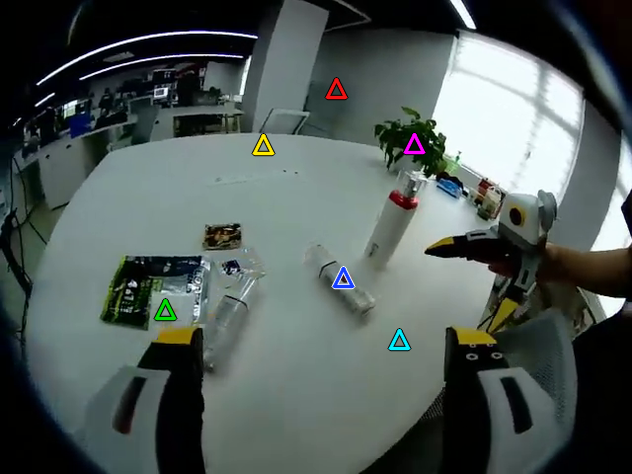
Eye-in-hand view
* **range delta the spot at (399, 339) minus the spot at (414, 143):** -0.552m.
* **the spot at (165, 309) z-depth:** 0.174m.
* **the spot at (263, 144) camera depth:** 0.820m.
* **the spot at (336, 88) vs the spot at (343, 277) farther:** The spot at (336, 88).
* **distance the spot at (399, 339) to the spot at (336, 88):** 3.627m.
